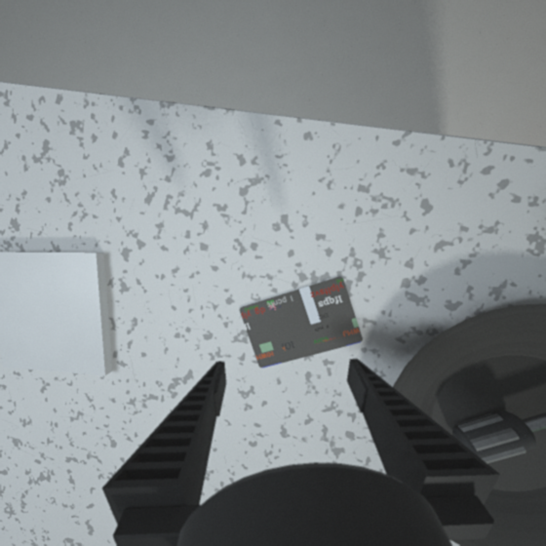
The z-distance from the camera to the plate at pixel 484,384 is 157 millimetres.
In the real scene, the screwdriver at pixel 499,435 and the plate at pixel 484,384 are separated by 30 millimetres, point to point.
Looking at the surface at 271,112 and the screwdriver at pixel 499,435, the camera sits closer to the screwdriver at pixel 499,435.
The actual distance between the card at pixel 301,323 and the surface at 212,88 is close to 1049 millimetres.
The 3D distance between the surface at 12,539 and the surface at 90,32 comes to 1499 millimetres.
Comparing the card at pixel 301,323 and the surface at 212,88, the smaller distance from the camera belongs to the card at pixel 301,323.
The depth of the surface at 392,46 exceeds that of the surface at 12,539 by 520 millimetres.
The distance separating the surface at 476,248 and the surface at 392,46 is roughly 1017 millimetres.
